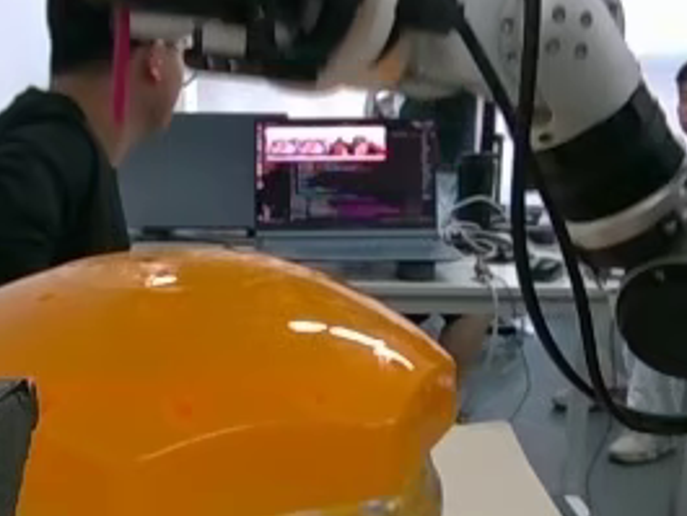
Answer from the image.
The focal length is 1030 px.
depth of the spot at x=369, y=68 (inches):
15
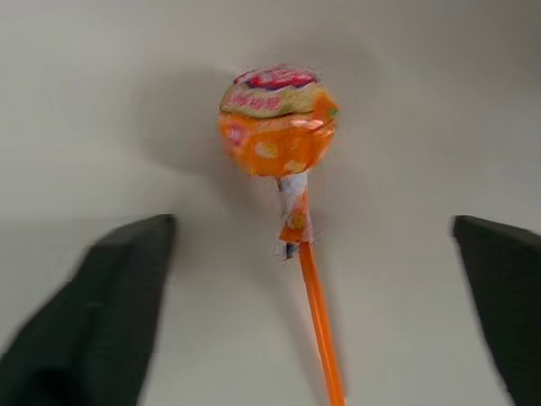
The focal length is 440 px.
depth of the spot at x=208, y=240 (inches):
4
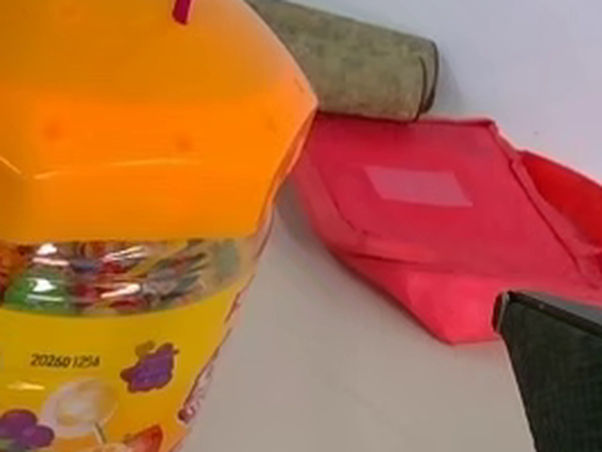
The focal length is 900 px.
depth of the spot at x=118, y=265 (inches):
8
